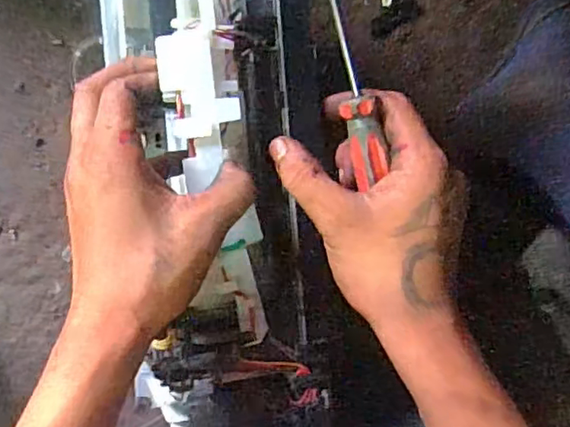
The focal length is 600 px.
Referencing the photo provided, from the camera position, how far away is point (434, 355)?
0.30 metres

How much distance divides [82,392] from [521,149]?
0.56m

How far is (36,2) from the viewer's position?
63.4cm

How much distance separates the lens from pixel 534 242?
0.68 meters

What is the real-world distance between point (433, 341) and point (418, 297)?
0.073 feet

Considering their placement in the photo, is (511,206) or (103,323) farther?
(511,206)

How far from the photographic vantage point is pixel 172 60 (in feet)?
1.00

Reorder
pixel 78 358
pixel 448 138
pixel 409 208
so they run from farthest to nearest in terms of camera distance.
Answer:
1. pixel 448 138
2. pixel 409 208
3. pixel 78 358

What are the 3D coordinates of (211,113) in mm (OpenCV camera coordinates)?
(-38, -52, 308)

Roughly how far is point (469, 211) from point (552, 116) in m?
0.15

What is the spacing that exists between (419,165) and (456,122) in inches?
17.54

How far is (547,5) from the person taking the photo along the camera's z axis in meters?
0.69

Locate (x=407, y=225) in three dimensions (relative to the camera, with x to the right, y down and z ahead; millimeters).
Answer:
(61, 6, 302)

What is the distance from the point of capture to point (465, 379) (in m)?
0.30

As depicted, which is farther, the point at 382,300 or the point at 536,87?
the point at 536,87

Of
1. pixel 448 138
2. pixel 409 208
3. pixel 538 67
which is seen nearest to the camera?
pixel 409 208

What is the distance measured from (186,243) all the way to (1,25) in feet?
1.56

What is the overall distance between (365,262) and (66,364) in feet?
0.49

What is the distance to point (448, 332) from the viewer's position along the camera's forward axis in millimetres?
301

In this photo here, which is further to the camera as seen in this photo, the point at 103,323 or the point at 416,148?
the point at 416,148

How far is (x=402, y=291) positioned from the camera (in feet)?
0.99

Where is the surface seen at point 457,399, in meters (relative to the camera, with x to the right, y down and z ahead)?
(0.084, 0.090, 0.296)

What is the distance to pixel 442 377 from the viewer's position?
11.76 inches
